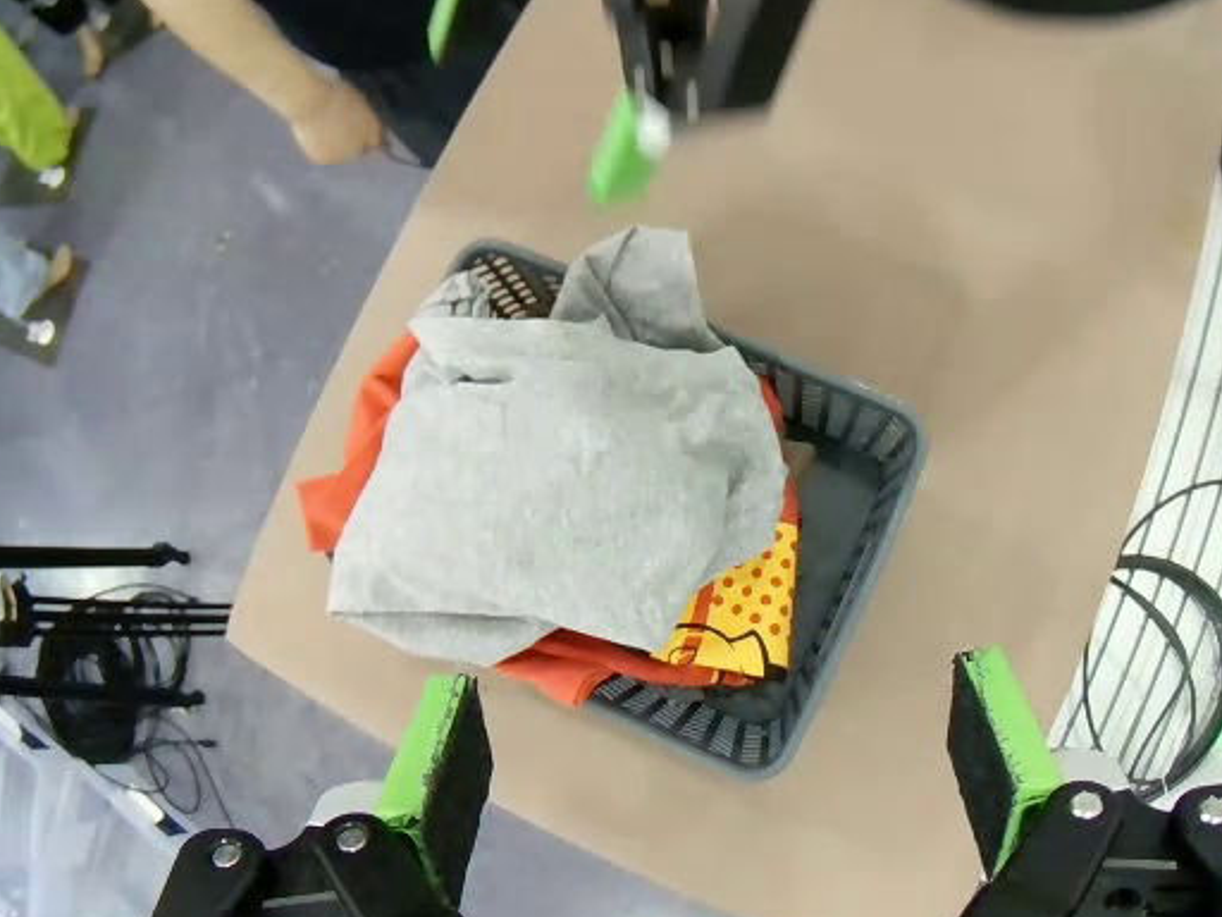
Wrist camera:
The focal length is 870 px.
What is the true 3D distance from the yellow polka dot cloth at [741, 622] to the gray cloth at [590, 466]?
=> 13.9 centimeters
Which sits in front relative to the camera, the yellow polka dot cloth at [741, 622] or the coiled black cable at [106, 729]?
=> the yellow polka dot cloth
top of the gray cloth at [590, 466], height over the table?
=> 23.1 centimeters
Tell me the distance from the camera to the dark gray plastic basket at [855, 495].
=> 57.3 centimeters
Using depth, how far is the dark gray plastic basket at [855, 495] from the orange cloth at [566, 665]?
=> 23.5 centimeters
